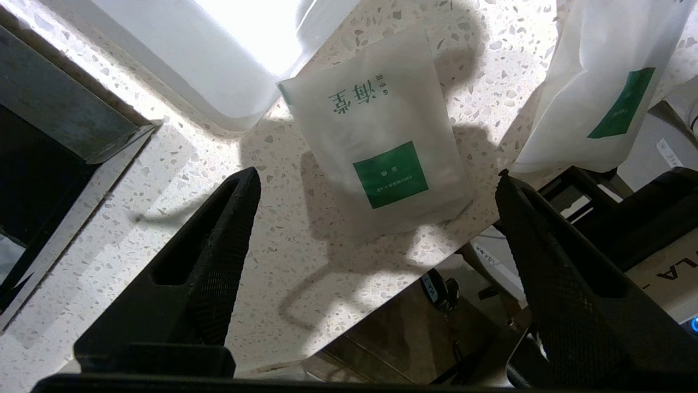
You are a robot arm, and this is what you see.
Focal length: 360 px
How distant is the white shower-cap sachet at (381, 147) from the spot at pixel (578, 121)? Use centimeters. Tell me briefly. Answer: Estimated: 8.2 centimeters.
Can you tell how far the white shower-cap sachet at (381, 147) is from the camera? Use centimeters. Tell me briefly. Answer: Looks like 16.1 centimeters.
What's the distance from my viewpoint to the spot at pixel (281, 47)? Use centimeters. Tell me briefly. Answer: Estimated at 16.3 centimeters.
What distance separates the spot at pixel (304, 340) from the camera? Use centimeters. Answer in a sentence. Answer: The camera is 24.7 centimeters from the spot at pixel (304, 340).
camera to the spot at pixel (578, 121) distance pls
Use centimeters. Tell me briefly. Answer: Approximately 14.4 centimeters.
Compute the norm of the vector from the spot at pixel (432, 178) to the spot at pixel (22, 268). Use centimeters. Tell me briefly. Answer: Close to 18.8 centimeters.
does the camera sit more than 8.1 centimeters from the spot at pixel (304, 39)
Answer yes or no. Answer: yes
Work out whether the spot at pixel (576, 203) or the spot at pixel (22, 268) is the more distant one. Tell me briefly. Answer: The spot at pixel (576, 203), by depth.
